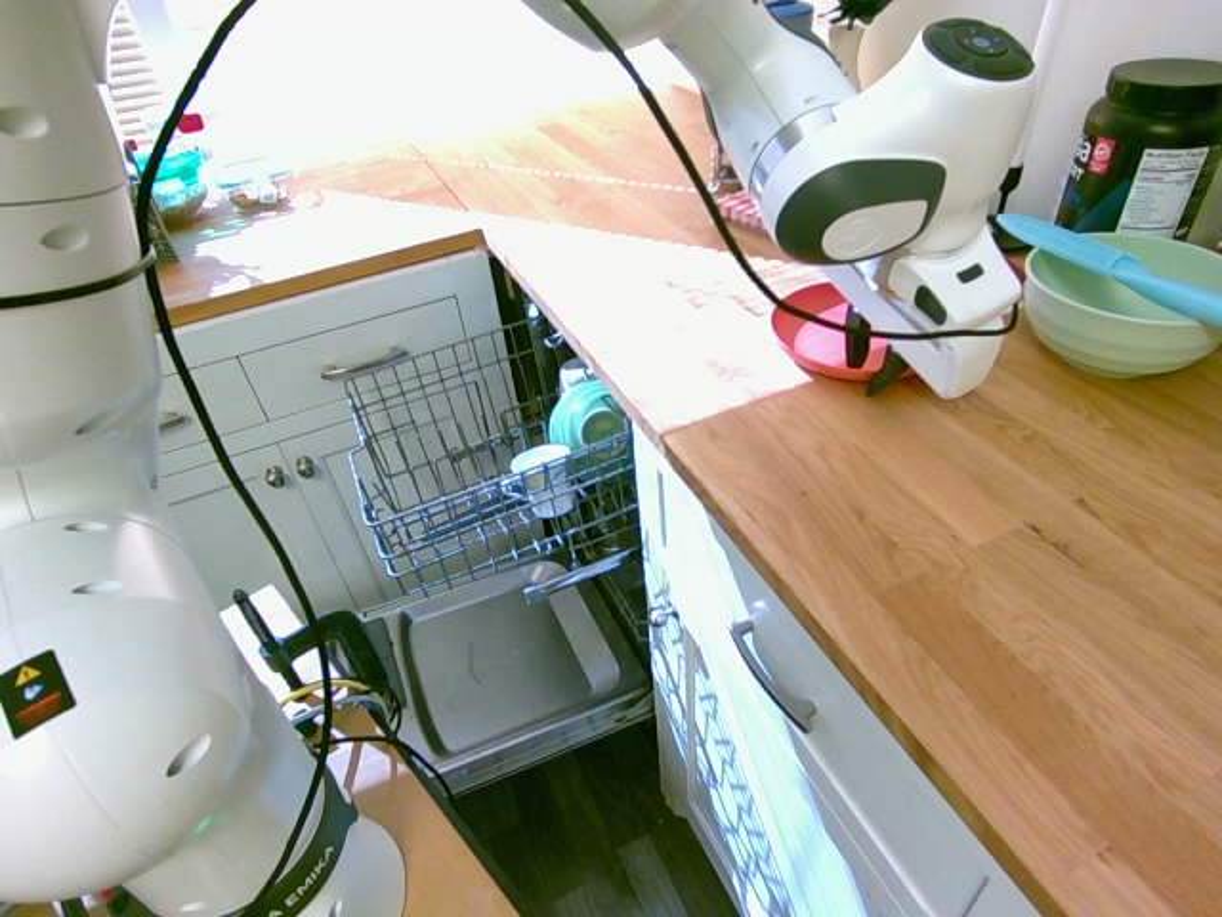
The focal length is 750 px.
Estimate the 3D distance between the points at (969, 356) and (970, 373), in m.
0.023
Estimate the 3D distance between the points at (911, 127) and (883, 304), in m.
0.202
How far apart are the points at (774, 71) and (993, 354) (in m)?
0.270
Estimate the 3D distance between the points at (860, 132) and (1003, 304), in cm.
18.2
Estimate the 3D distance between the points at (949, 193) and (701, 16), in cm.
19.8
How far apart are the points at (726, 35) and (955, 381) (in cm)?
30.8
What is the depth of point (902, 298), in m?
0.613
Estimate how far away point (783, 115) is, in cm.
48.9
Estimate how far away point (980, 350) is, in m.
0.568
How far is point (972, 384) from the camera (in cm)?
60.0
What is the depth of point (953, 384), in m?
0.593
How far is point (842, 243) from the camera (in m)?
0.491
